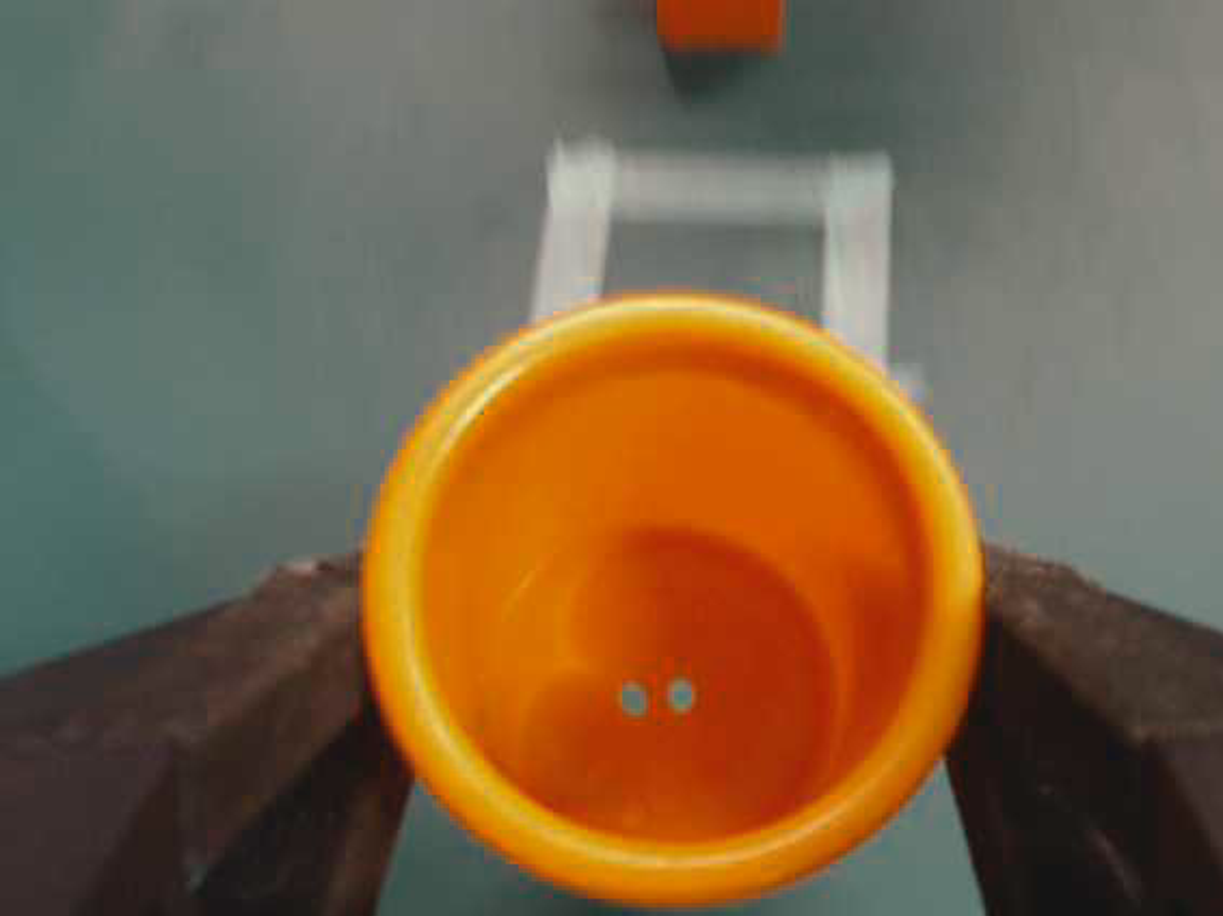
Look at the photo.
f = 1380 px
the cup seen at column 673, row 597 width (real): 2.2 inches
